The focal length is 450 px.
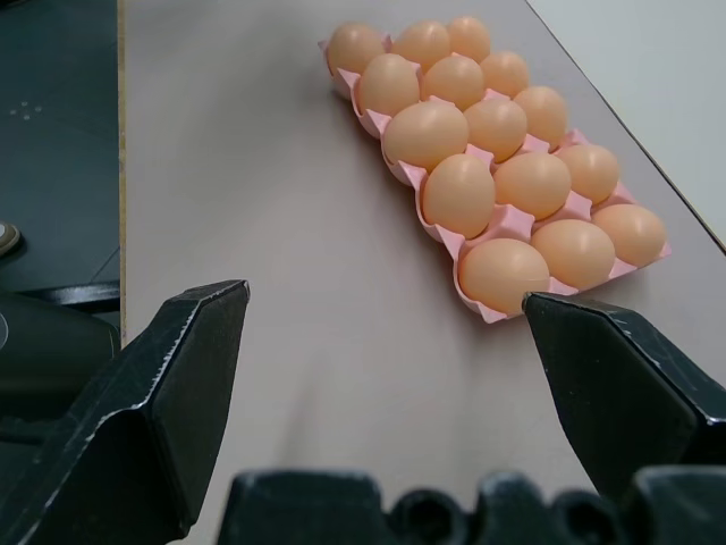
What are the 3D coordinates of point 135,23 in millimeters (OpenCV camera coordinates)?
(-169, -188, 336)

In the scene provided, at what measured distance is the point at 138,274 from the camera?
0.225 metres

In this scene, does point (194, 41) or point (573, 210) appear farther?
point (194, 41)

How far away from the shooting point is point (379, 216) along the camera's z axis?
0.883 ft

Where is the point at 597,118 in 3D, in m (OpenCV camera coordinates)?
(0.193, -0.123, 0.361)

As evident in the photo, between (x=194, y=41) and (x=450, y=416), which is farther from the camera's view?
(x=194, y=41)

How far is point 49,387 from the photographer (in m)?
0.365

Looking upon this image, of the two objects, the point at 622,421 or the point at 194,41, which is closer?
the point at 622,421

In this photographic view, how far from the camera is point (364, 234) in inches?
10.22

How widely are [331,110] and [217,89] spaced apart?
3.17 inches

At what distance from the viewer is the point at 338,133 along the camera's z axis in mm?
303

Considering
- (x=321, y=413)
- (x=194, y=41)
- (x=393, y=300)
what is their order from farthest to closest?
(x=194, y=41) > (x=393, y=300) > (x=321, y=413)

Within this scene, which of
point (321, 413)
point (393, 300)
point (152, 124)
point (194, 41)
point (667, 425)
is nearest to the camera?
point (667, 425)

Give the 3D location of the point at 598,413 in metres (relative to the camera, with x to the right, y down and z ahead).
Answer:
(0.041, 0.024, 0.075)

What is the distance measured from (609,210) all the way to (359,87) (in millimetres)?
167

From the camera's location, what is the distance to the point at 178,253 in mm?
235

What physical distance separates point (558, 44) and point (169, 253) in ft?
1.290

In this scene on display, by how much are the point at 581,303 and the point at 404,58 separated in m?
0.274

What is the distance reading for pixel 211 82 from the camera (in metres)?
0.312

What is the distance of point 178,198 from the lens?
0.254m

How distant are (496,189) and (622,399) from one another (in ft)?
0.660

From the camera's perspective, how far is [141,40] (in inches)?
12.82

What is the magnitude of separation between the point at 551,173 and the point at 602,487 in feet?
0.667
